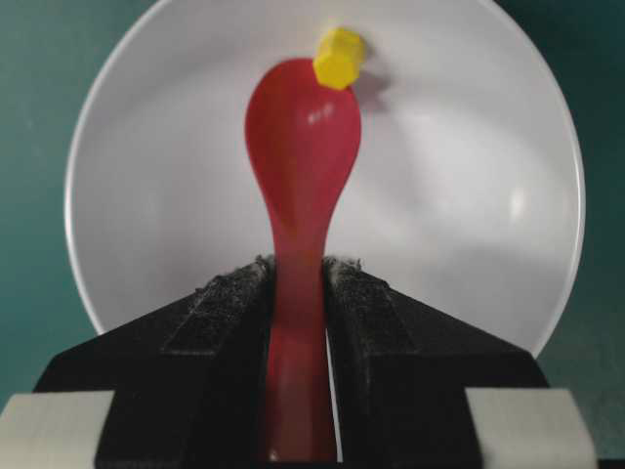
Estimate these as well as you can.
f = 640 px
Along the viewing direction, how far away is the bowl located at (x=469, y=195) in inches? Reply in plain English.
It's 9.1 in away.
I'd like to know which is nearer the camera: the spot at (x=560, y=253) or the spot at (x=158, y=131). Reply in plain English.
The spot at (x=560, y=253) sits closer.
depth of the spot at (x=128, y=86)
Report lengths in inches. Reply in plain English.
Roughly 8.7 in.
Which is further into the scene, the spot at (x=288, y=251) or the spot at (x=465, y=172)? Reply in plain English.
Probably the spot at (x=465, y=172).
What distance is the spot at (x=188, y=140) from the camera at in inches? Reply in plain English.
I'd estimate 9.8 in.
